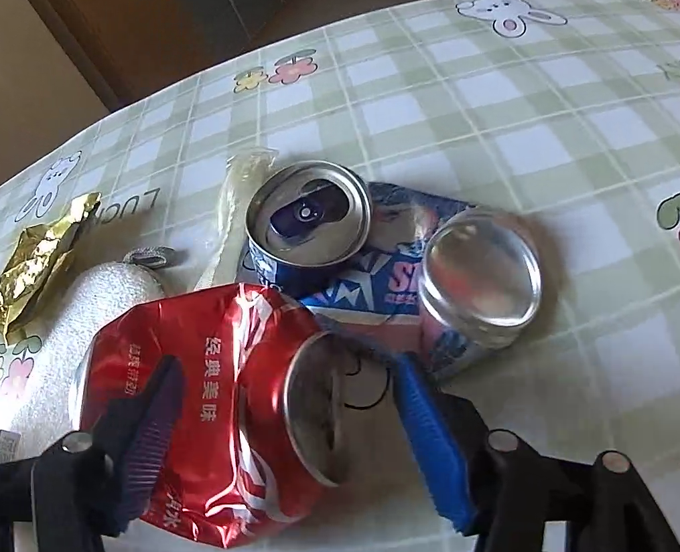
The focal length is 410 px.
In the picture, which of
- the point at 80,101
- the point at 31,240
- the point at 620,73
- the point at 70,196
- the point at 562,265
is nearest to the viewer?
the point at 562,265

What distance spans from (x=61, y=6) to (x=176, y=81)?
1.269ft

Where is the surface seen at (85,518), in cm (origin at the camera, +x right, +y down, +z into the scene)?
(-4.2, 4.3, 5.2)

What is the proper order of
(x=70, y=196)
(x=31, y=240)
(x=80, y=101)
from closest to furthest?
(x=31, y=240), (x=70, y=196), (x=80, y=101)

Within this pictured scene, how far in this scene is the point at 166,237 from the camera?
0.784 feet

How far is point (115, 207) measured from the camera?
0.28 m

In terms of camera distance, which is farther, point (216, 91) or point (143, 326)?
point (216, 91)

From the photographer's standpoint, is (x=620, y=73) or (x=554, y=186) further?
(x=620, y=73)

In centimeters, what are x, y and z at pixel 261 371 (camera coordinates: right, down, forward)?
(-2.2, 2.7, 11.3)

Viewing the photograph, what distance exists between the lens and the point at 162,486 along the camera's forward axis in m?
0.12

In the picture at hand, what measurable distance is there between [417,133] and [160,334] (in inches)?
6.92

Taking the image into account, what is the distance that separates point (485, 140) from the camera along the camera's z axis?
0.21 m

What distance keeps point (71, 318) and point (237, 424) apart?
0.490 ft

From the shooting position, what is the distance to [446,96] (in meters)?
0.24

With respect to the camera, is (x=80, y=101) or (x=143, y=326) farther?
(x=80, y=101)

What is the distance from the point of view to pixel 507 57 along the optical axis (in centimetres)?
24.9

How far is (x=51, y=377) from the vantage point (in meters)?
0.17

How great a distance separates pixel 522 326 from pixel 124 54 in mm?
1004

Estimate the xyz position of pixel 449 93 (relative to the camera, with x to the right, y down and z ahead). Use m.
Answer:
(0.073, -0.116, 0.240)

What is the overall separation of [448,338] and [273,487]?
0.251 ft

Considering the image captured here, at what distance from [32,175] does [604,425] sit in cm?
56.7

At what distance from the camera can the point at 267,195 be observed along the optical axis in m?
0.18

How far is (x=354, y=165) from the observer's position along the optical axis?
22.7 centimetres
